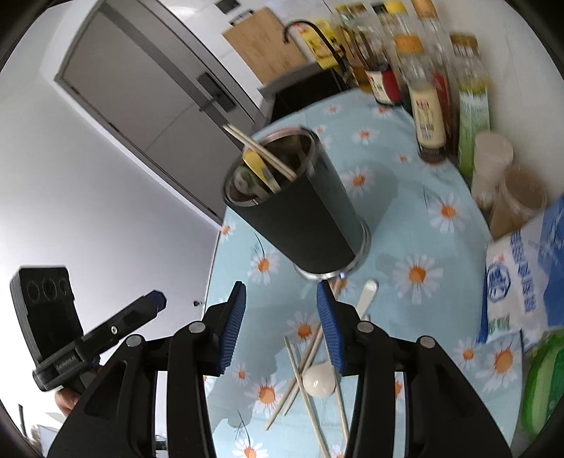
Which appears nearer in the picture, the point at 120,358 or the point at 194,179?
the point at 120,358

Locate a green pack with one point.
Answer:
(543,381)

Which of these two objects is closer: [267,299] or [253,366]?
[253,366]

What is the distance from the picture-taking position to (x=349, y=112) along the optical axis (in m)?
0.47

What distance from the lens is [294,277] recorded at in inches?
12.23

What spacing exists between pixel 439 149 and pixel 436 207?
0.310 feet

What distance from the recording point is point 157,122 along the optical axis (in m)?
1.09

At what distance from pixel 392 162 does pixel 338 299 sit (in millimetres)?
242

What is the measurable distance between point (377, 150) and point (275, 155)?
22.5 centimetres

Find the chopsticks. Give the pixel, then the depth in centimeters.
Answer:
(303, 366), 23.0 centimeters

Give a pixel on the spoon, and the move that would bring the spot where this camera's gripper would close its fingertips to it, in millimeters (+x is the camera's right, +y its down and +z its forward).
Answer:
(319, 382), offset (44, 132, 71)

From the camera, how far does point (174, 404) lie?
0.04 meters

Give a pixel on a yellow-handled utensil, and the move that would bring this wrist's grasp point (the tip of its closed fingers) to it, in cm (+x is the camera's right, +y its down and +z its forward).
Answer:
(259,166), offset (-2.4, -11.2, 10.3)

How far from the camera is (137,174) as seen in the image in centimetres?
133.6

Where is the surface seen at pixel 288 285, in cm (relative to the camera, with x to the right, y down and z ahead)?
(1.3, 7.6, 30.9)

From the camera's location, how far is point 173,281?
4.774 feet

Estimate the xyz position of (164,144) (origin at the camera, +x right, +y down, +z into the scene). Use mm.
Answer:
(-789, -608, 1241)

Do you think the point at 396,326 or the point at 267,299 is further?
the point at 267,299

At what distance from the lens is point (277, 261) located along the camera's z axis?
0.34m

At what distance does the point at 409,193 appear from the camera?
0.893 ft

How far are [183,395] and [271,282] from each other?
0.936ft

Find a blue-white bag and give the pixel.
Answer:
(518, 282)
